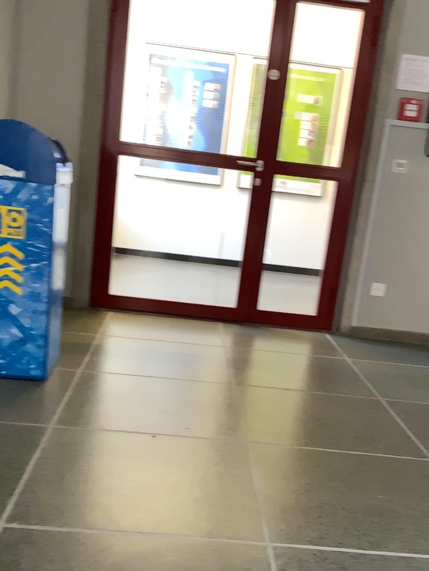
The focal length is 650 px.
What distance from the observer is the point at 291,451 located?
2.40 metres

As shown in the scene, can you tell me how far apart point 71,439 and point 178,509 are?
0.57m

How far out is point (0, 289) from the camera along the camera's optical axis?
2.77 metres

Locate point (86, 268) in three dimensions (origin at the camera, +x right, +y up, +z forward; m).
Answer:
(-0.83, 0.11, 4.28)

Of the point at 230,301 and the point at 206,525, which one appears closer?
the point at 206,525

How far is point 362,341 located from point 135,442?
2282 millimetres

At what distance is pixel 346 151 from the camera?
428cm

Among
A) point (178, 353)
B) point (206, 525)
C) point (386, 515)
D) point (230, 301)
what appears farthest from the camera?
point (230, 301)

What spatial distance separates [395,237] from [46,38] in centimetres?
253

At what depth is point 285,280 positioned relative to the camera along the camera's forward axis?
4.87 meters

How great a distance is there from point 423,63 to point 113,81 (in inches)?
76.6

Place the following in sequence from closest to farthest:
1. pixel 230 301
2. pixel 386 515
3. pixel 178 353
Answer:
pixel 386 515 → pixel 178 353 → pixel 230 301

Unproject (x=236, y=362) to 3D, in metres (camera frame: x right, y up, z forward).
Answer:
(0.12, -0.41, 3.44)

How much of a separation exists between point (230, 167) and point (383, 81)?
3.61 ft

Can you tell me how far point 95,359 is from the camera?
3226 mm

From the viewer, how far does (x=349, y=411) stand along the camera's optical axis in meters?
2.90

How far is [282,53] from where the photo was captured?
4183 millimetres

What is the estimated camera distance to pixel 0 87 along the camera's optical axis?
11.8ft

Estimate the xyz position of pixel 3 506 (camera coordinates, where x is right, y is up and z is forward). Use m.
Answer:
(-0.58, -0.61, 1.79)

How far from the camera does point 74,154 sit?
4147 millimetres

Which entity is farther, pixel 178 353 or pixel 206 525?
pixel 178 353

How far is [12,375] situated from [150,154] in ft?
6.49
